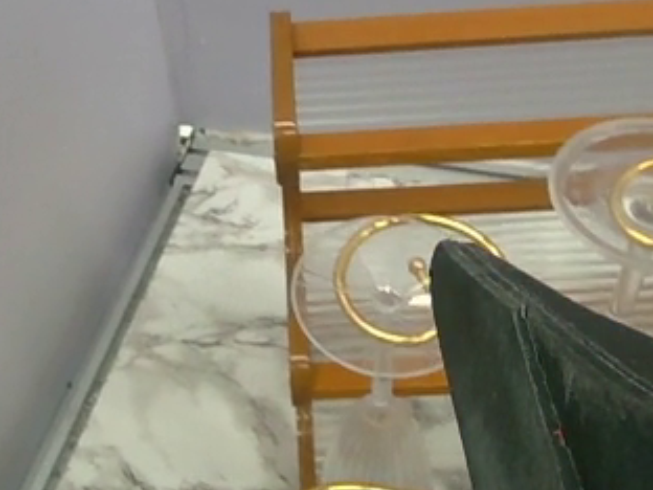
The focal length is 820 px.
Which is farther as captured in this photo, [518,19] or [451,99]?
[451,99]

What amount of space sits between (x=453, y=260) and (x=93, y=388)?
0.55 m

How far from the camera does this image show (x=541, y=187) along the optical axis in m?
0.54

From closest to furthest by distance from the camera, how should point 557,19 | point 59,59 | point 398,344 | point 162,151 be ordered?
point 398,344 < point 557,19 < point 59,59 < point 162,151

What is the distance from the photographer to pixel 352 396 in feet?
1.48

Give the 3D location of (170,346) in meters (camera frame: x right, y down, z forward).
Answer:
(-0.125, 0.080, 0.655)

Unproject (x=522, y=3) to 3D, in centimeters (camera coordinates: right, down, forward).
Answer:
(15.3, -19.1, 65.1)

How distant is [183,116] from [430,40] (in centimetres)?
44.7

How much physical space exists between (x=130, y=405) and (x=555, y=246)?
0.37 m

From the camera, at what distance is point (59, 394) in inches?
25.39

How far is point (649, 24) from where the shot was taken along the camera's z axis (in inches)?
16.96

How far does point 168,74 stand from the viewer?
778 millimetres

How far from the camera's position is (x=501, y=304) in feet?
0.39

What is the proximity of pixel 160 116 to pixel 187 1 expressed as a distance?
117 mm

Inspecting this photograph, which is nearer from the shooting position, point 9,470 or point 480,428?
point 480,428

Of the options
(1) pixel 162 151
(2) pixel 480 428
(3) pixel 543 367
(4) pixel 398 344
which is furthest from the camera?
(1) pixel 162 151

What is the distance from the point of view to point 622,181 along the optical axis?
0.965ft

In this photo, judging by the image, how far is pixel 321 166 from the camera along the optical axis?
374 millimetres

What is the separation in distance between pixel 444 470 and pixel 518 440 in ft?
1.63

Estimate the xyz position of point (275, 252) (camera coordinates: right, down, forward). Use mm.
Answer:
(-45, 6, 713)

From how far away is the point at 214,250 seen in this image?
71.7 centimetres

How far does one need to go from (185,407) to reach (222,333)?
0.226 ft

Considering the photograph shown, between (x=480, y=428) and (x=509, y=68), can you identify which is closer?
(x=480, y=428)
